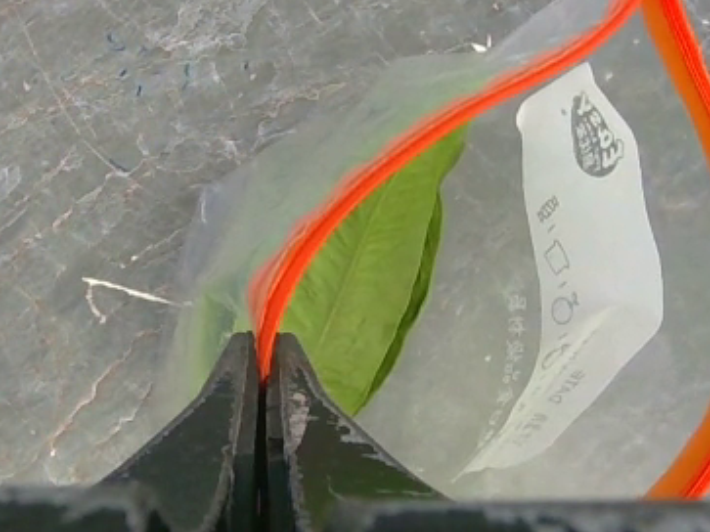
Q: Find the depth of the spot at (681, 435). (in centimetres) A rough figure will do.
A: 39 cm
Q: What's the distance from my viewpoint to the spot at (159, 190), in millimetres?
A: 386 mm
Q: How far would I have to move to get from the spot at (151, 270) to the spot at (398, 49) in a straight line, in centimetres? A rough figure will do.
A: 18 cm
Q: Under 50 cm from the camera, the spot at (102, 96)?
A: yes
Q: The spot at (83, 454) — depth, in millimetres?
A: 362 mm
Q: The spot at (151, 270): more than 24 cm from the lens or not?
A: yes
